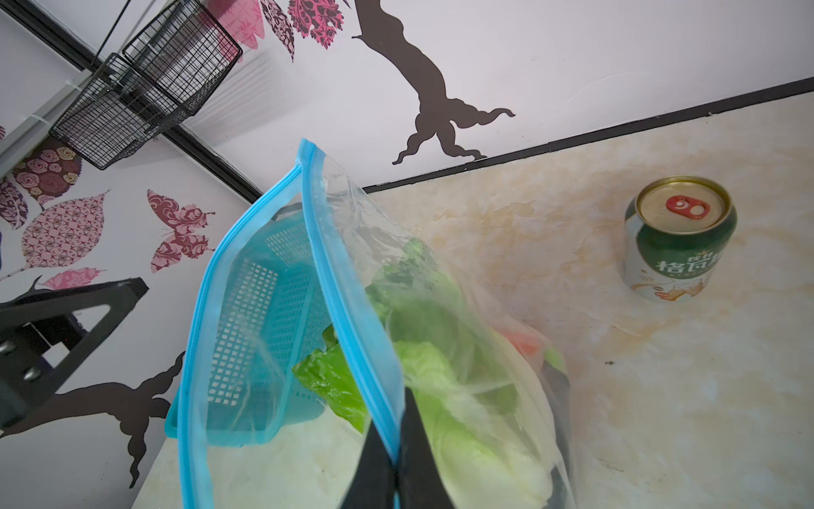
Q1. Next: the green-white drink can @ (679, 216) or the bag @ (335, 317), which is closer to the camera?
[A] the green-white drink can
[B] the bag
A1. [B] the bag

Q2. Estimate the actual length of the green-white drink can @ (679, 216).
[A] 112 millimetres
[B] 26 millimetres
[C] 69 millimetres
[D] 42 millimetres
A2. [A] 112 millimetres

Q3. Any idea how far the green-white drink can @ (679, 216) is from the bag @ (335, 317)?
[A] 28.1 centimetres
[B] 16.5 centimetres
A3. [A] 28.1 centimetres

